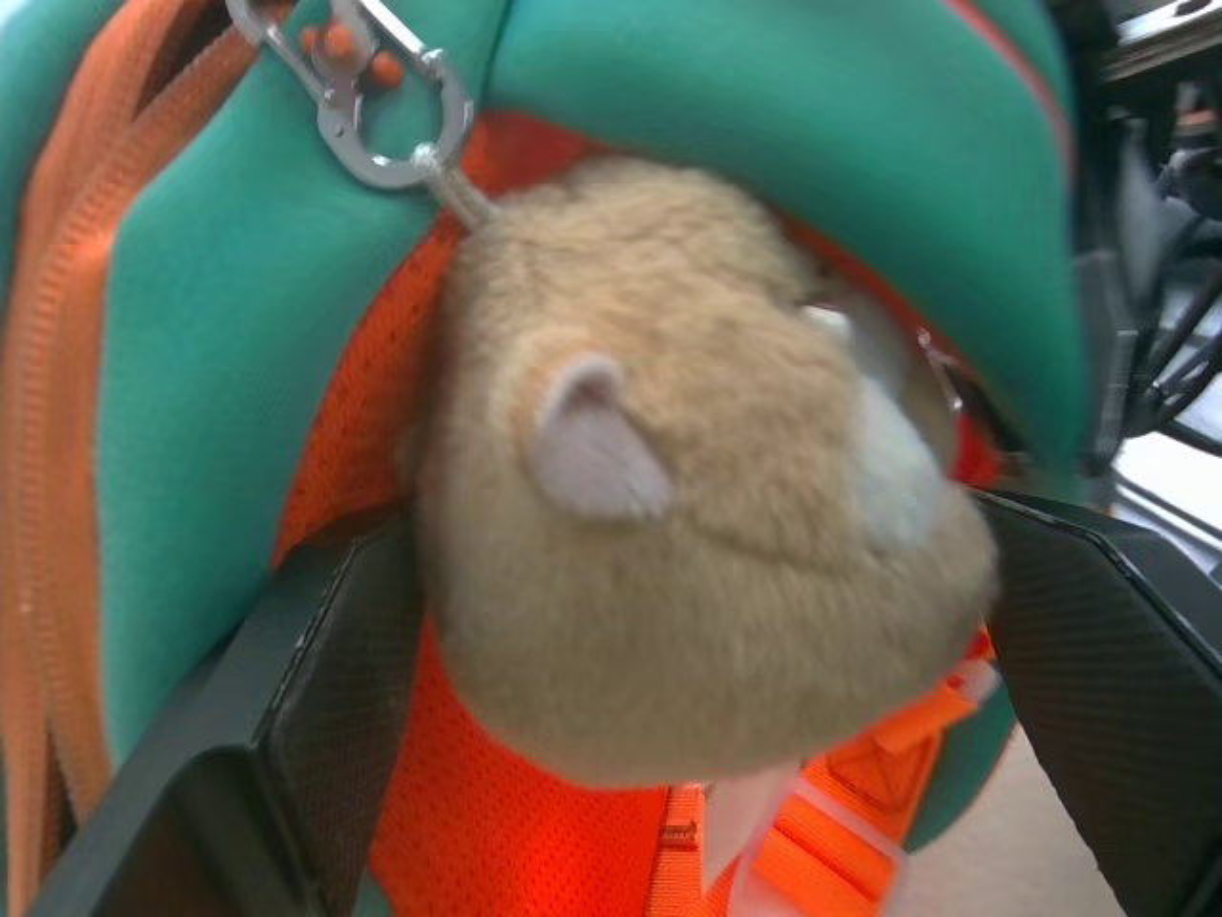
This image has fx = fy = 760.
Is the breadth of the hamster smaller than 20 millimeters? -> no
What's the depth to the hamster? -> Estimated at 70 millimeters.
